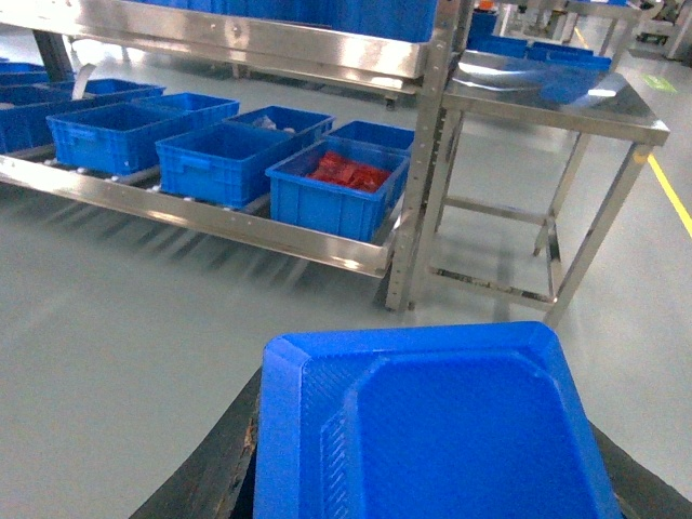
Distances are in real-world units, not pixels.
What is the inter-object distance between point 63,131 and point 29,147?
0.742 feet

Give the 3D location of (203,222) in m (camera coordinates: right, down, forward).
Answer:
(-0.483, -0.156, 1.389)

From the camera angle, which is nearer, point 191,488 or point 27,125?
point 191,488

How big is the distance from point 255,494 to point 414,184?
1.225m

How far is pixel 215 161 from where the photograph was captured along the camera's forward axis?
1327mm

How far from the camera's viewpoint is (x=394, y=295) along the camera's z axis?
151.7cm

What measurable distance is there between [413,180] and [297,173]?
16.73 inches

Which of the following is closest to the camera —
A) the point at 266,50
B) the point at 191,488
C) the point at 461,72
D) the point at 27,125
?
the point at 191,488

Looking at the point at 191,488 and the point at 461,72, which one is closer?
the point at 191,488

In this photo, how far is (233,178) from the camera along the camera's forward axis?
1350 millimetres

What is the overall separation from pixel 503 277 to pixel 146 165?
57.27 inches

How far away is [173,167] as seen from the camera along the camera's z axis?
1391mm

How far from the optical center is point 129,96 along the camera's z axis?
1955 millimetres

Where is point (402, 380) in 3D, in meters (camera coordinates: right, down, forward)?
(0.007, 0.016, 0.065)

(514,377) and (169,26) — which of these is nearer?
(514,377)

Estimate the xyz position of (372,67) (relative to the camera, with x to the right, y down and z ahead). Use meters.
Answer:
(0.038, -0.452, 0.963)

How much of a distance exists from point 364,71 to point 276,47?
0.214 metres

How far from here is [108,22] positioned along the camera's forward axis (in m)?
1.080

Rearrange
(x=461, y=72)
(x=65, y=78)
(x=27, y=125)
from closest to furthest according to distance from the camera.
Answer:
1. (x=461, y=72)
2. (x=27, y=125)
3. (x=65, y=78)

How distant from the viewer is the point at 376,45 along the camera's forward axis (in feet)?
3.087

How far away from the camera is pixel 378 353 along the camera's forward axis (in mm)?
68

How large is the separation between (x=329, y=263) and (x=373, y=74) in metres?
0.560

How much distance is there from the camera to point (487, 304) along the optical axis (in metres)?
1.652
